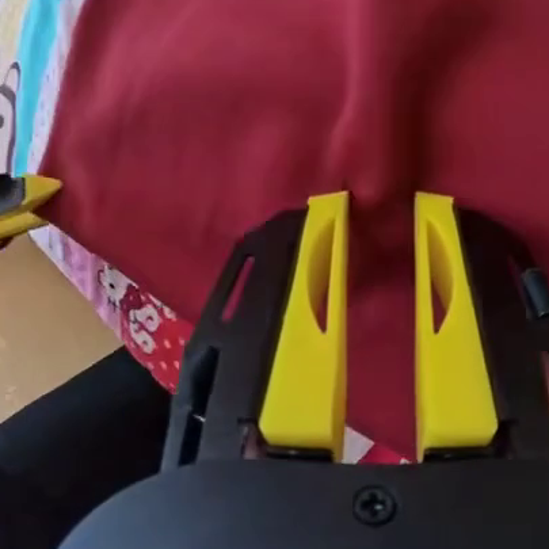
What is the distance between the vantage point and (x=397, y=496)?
1.92 inches

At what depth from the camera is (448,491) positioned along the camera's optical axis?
47 millimetres

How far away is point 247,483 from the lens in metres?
0.055

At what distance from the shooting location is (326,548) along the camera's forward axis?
0.046 m

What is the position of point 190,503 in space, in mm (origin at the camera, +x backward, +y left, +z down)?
(-54, 14, 35)

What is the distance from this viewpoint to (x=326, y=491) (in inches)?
2.04

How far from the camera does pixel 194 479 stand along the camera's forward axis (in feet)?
0.187

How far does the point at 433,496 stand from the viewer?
47 mm

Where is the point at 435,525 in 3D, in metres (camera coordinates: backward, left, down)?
(-0.044, -0.020, 0.036)

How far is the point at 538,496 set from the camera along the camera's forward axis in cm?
4.2

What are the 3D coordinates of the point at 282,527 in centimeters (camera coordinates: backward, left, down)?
(-4.9, 0.1, 3.6)

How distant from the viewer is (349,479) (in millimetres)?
52
